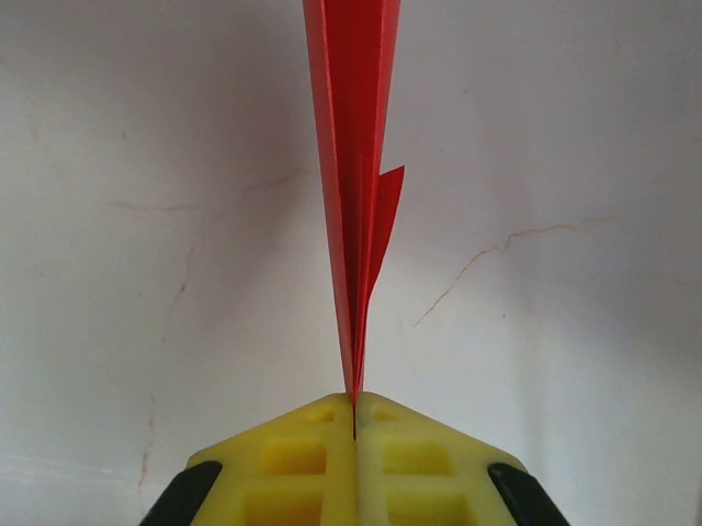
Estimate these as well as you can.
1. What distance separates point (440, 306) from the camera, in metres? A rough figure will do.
0.24
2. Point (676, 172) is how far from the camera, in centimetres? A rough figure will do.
35
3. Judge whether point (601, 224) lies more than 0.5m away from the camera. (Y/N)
N
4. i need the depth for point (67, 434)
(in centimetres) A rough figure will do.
17
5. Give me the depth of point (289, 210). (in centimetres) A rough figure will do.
21
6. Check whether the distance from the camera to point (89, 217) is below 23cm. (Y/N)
Y
